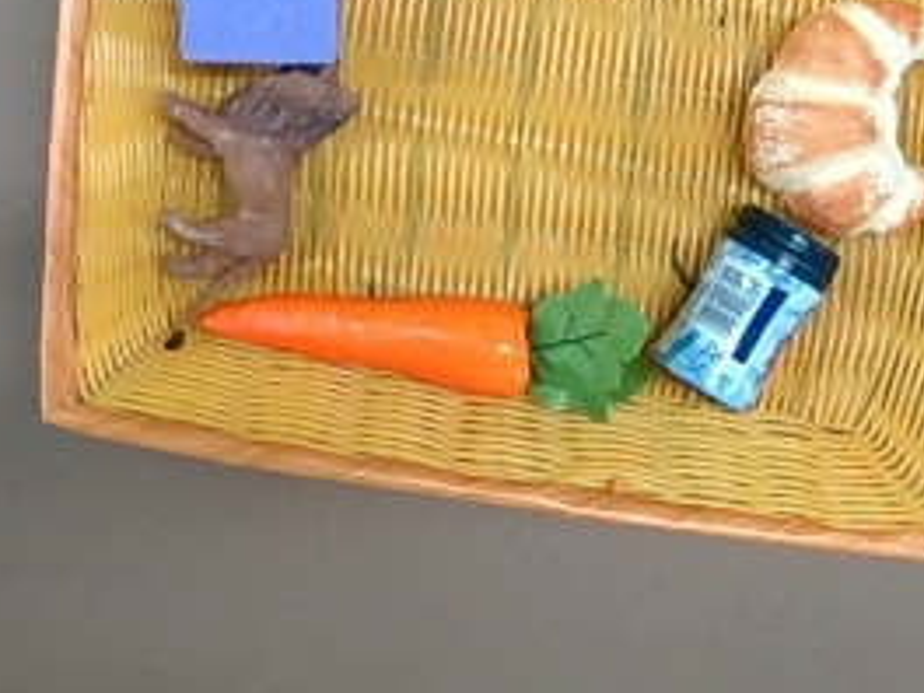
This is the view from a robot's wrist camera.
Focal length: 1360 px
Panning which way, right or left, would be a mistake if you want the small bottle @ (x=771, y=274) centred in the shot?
left
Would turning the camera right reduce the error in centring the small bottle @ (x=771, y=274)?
yes
